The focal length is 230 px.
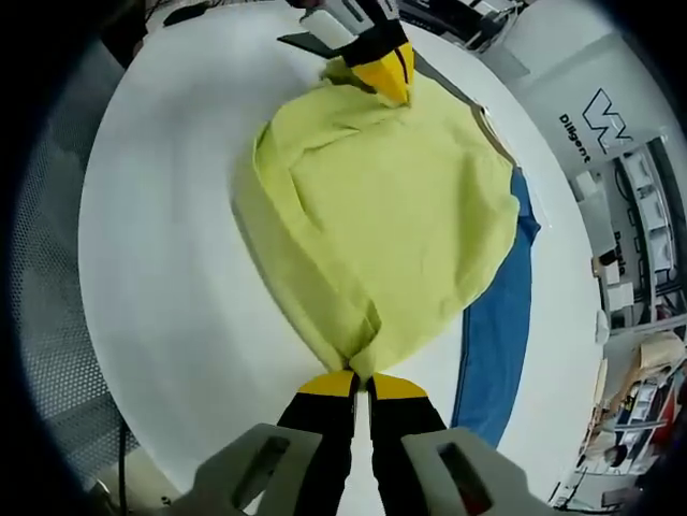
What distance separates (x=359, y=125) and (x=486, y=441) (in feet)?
1.003

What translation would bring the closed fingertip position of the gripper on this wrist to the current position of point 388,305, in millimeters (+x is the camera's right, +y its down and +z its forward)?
(7, -34, 4)

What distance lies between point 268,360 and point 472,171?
0.756ft

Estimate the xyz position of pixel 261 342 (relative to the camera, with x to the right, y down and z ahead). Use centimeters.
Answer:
(-4.9, 3.7, 10.5)

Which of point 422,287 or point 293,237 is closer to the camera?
point 293,237

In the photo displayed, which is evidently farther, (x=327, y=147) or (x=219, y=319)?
(x=327, y=147)

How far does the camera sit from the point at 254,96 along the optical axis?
130 mm

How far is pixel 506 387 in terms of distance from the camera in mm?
168

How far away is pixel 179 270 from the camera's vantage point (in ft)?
0.310

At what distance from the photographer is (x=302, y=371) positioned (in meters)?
0.109

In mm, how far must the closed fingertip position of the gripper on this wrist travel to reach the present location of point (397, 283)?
50

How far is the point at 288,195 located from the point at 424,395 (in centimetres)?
11.8

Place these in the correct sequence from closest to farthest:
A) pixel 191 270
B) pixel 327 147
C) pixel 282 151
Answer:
pixel 191 270 → pixel 282 151 → pixel 327 147

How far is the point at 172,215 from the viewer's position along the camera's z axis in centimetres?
9.7

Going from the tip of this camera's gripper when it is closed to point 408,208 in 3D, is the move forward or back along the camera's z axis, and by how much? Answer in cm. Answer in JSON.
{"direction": "forward", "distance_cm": 2.6}

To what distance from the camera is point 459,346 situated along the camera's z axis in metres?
0.153

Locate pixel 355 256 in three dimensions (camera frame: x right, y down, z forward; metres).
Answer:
(0.000, -0.007, 0.130)

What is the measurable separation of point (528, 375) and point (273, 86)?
398mm

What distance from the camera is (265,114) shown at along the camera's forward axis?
0.426 ft

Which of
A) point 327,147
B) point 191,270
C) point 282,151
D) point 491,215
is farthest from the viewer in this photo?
point 491,215

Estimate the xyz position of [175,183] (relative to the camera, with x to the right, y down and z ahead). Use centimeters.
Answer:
(-11.2, -5.3, 9.9)

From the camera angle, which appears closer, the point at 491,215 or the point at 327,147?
the point at 327,147

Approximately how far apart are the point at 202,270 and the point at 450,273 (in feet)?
0.534

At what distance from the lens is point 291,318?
11.3cm

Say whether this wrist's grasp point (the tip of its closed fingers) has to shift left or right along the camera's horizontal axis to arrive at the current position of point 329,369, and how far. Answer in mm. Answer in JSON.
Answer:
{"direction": "left", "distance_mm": 26}

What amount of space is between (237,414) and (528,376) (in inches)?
11.29

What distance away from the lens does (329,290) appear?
11.2 cm
